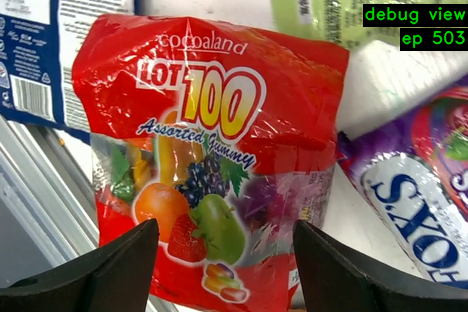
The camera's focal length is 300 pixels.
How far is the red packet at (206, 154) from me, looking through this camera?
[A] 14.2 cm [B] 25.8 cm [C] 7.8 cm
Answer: [A]
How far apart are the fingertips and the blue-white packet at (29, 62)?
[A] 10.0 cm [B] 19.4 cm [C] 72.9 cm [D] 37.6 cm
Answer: [B]
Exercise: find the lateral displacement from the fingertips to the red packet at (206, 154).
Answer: Left: 0.9 cm
